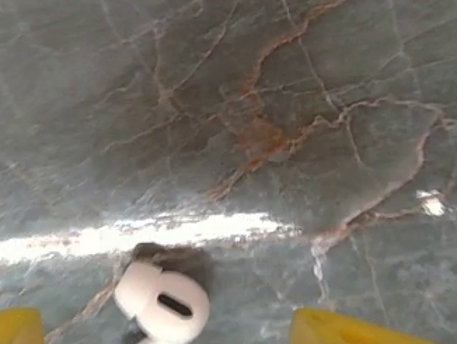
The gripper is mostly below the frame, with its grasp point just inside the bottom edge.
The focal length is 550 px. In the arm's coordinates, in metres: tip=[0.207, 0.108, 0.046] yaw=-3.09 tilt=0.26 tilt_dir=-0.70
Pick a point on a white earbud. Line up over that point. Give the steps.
White earbud: pixel (166, 302)
Spot straight below the gripper: (195, 237)
Offset right in the image ≈ -0.006 m
Offset up in the image ≈ -0.011 m
Image right, in the arm's axes = (cos(yaw), sin(yaw)) = (cos(-3.09), sin(-3.09)) = (-0.999, -0.052)
Image up, in the arm's axes = (-sin(yaw), cos(yaw)) = (0.052, -0.999)
Move = offset right * image right + offset up * image up = -0.006 * (-0.999, -0.052) + (-0.011) * (0.052, -0.999) = (0.005, 0.011) m
Target = tip + move = (0.207, 0.108) + (0.005, 0.011) = (0.212, 0.119) m
Distance to move = sqrt(0.005^2 + 0.011^2) = 0.012 m
Lined up already (within 0.02 m)? 0.012 < 0.02, so yes
